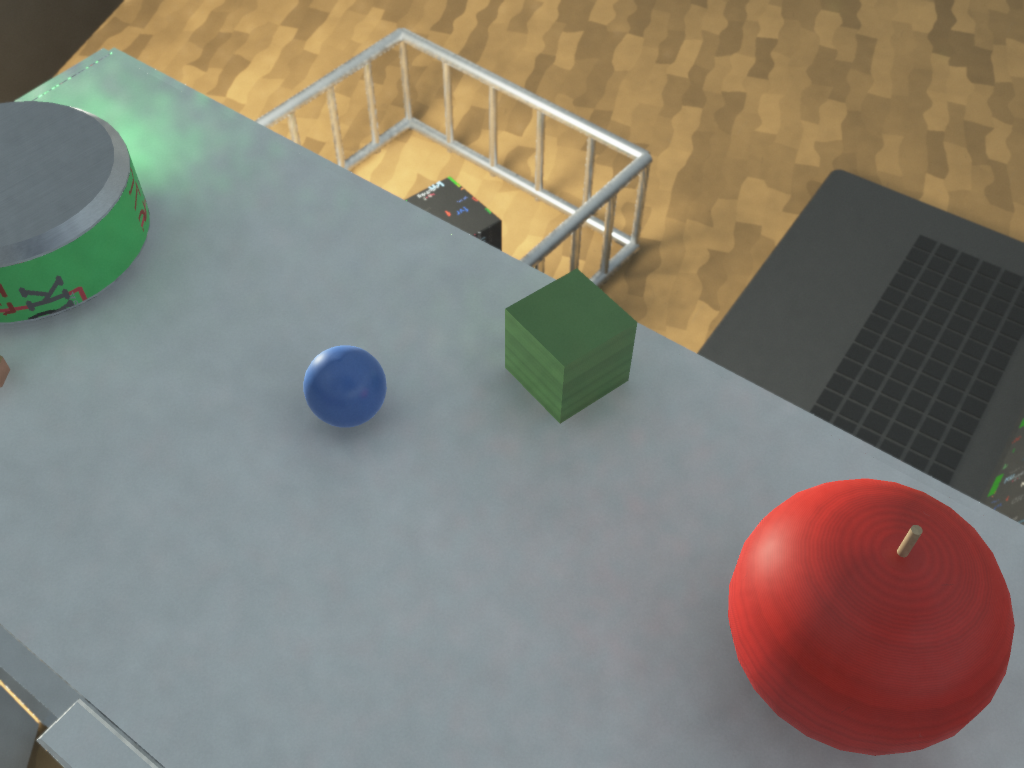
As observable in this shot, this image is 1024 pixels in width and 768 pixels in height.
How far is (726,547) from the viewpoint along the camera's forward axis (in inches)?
12.06

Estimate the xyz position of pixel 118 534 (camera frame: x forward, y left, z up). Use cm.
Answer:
(30.7, 11.6, -4.5)

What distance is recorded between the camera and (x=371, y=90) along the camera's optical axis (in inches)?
37.19

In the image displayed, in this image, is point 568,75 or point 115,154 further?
point 568,75

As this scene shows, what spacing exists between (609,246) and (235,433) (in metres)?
0.57

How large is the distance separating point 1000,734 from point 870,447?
92 millimetres

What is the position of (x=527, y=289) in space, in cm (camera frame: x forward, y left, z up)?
(37.0, -0.6, 3.4)

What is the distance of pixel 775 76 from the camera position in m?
1.08

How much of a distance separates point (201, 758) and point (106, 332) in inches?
6.14

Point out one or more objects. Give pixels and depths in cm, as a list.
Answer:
- ball (345, 386): 31.3 cm

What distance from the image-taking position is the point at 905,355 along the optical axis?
833 millimetres

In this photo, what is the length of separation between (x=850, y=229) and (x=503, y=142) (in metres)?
0.34

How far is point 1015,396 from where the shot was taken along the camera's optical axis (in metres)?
0.81

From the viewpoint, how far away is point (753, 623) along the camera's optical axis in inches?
9.73

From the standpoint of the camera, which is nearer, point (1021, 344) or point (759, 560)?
point (759, 560)

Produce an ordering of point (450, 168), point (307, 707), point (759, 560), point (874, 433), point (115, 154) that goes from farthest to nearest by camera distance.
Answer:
point (450, 168), point (874, 433), point (115, 154), point (307, 707), point (759, 560)

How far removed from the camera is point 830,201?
37.27 inches

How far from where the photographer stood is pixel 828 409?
2.626 feet
